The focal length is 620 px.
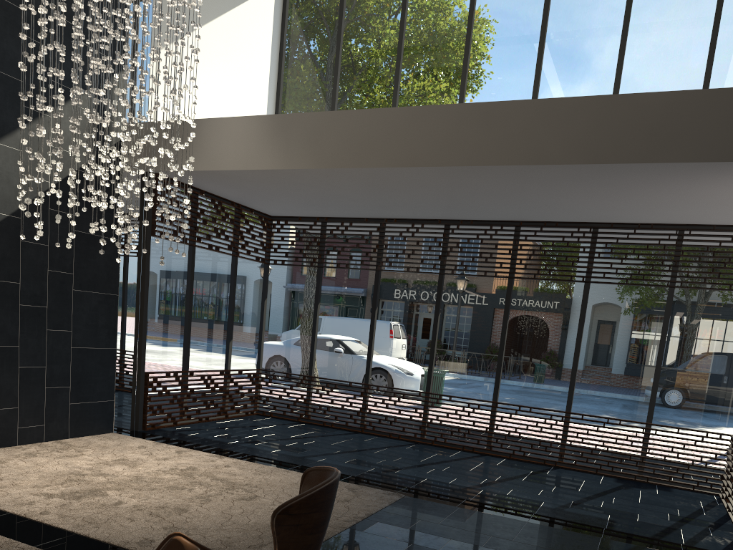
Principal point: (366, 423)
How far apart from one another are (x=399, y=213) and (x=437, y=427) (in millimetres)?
2672

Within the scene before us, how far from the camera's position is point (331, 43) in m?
8.02

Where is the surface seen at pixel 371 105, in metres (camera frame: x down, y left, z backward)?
(-4.05, -0.07, -7.87)

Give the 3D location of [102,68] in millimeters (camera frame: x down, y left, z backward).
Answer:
(-2712, 2022, -4718)

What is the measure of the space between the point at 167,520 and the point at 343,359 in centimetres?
468

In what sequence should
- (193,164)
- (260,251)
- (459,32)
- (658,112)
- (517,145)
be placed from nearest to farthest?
(658,112)
(517,145)
(193,164)
(459,32)
(260,251)

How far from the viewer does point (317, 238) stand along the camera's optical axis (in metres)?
8.28

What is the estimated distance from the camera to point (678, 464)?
6.78 m

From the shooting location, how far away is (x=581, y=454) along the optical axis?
23.4 ft

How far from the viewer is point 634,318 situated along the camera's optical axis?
6832 millimetres

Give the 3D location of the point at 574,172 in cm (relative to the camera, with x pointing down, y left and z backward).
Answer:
(-204, -169, -502)

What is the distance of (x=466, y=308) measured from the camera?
761 centimetres

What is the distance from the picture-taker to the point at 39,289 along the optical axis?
565 cm

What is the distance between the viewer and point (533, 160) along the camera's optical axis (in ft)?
16.1

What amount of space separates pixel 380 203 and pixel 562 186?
223cm

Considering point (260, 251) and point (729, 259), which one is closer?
point (729, 259)

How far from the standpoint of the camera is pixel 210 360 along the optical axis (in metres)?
7.99

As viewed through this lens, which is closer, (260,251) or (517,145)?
(517,145)

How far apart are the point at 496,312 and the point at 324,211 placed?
99.3 inches

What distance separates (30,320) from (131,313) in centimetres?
121

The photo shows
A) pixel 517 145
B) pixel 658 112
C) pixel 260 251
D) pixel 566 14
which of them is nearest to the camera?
pixel 658 112

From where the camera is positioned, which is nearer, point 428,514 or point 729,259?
point 428,514

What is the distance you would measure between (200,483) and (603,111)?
14.0 ft
